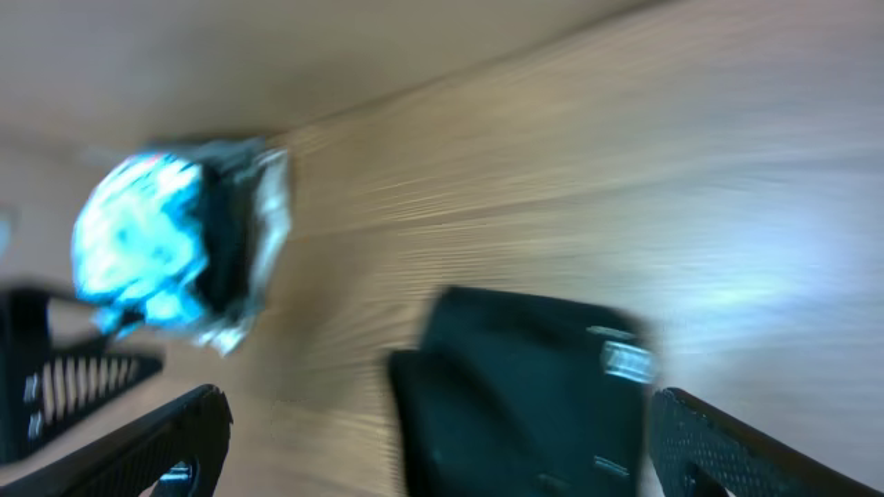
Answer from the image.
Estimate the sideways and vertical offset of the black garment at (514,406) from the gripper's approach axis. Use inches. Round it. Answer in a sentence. Shift 2 in to the right and 8 in down.
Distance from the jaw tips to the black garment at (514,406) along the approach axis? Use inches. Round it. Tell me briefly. Roughly 8 in ahead of the tips.
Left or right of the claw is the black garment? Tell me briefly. Going by the photo, right.
